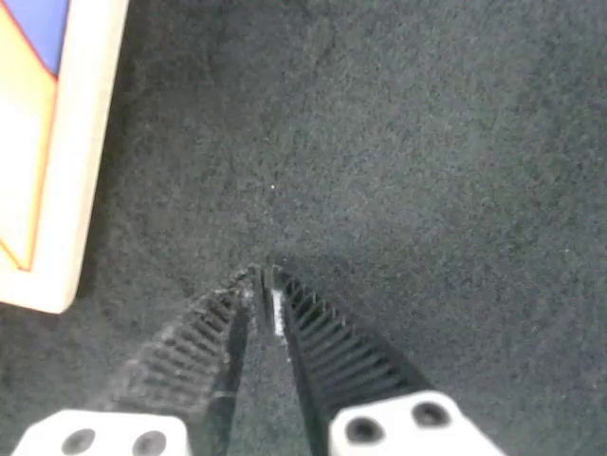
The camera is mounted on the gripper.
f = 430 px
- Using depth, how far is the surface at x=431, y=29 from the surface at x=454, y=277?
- approx 6.8 cm
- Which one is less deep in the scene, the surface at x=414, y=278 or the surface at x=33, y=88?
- The surface at x=33, y=88 sits closer.
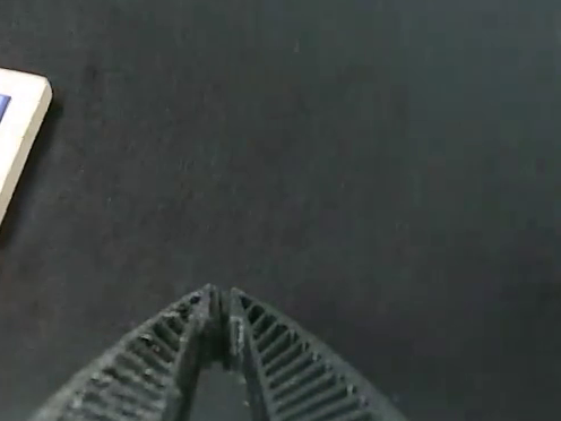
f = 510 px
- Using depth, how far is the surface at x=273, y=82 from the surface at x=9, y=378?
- approx 15.2 cm
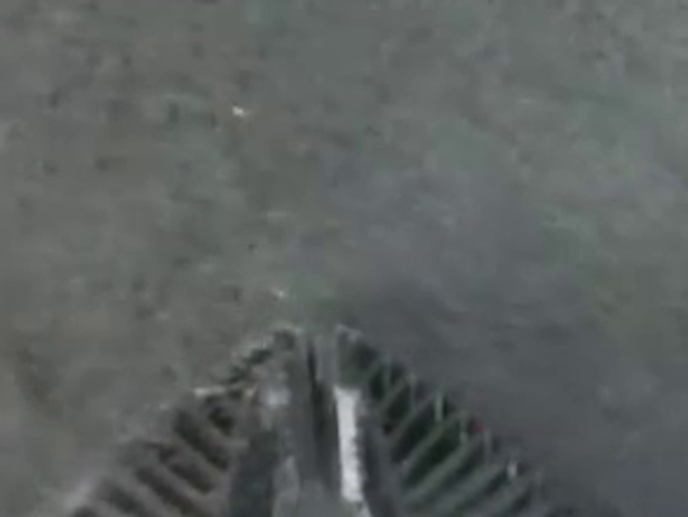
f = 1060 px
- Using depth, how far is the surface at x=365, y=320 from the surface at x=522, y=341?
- approx 1.9 cm
